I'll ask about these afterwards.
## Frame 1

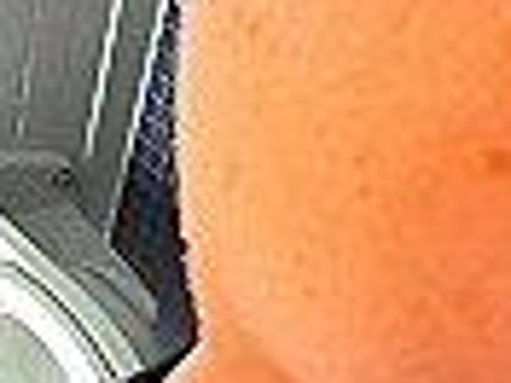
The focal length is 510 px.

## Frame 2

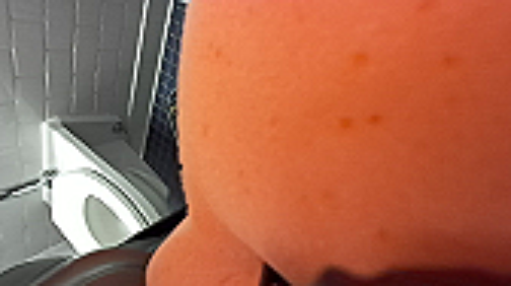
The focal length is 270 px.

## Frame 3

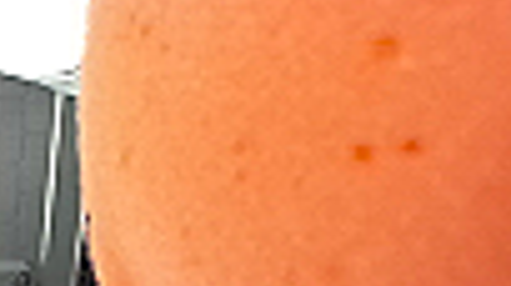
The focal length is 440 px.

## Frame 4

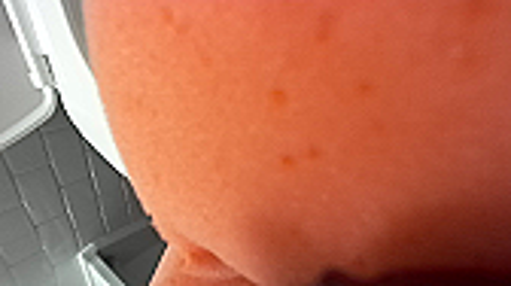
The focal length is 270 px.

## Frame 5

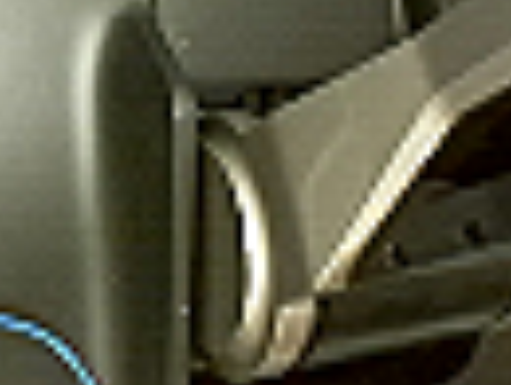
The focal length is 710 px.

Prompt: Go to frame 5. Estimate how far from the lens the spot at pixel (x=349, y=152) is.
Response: Approximately 10.5 in.

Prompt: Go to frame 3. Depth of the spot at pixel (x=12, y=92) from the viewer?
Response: Maybe 36.6 in.

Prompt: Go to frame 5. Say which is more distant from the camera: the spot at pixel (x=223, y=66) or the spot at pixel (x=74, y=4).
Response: Probably the spot at pixel (x=223, y=66).

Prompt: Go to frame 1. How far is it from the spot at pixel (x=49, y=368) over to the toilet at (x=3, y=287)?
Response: approx 9.6 in

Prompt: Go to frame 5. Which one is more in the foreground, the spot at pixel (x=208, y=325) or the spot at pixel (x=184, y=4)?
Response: That's the spot at pixel (x=208, y=325).

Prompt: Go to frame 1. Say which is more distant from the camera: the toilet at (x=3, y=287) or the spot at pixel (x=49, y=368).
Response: The spot at pixel (x=49, y=368) is the more distant one.

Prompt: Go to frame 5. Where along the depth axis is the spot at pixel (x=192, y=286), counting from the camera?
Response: Roughly 13.3 in.

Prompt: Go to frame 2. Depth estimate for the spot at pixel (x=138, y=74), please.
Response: About 46.6 in from the camera.

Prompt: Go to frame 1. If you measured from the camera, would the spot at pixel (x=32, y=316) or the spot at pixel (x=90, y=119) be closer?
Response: The spot at pixel (x=32, y=316) is the nearer one.

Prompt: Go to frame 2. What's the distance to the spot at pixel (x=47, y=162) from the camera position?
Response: It's 40.5 in away.

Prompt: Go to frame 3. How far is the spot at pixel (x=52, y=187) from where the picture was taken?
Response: Maybe 42.5 in.

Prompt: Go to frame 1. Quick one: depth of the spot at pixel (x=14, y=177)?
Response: Close to 45.0 in.

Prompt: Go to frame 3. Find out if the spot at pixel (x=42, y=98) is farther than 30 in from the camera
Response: yes

